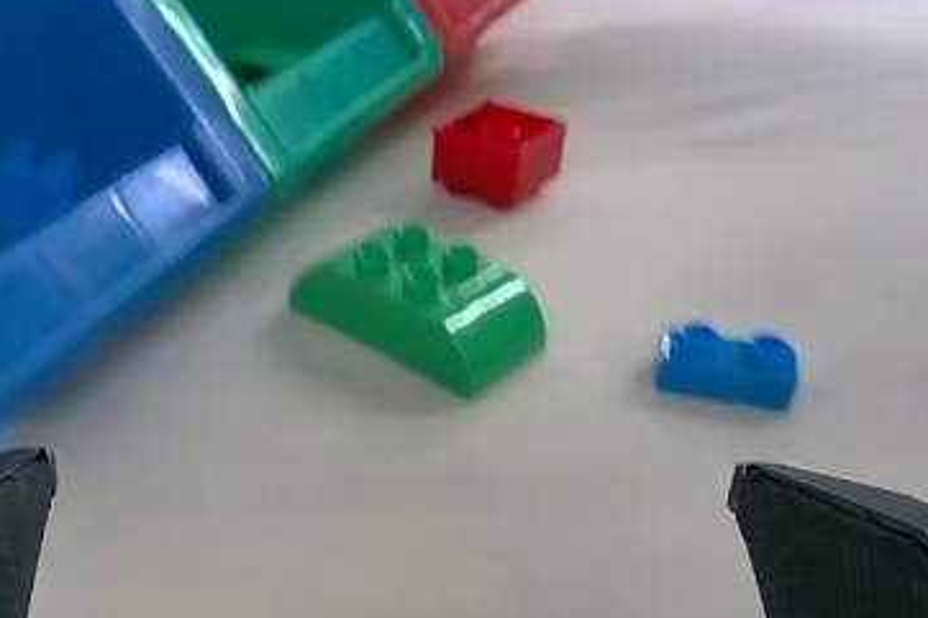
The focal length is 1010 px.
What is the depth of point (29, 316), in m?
0.208
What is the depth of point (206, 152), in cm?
25.6
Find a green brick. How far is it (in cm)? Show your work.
Position in the image: (434, 306)
Edges: (338, 256), (535, 356)
Size in pixels = √((535 - 338)² + (356 - 256)²) = 221 px
True size ≈ 5.7 cm
Distance = focal length · true size / size in pixels = 1010 · 5.7 / 221 = 26.0 cm
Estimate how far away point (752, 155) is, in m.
0.355
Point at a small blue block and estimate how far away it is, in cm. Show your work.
Position in the image: (701, 365)
Edges: (661, 354), (798, 377)
Size in pixels = √((798 - 661)² + (377 - 354)²) = 139 px
True size ≈ 3.1 cm
Distance = focal length · true size / size in pixels = 1010 · 3.1 / 139 = 22.5 cm
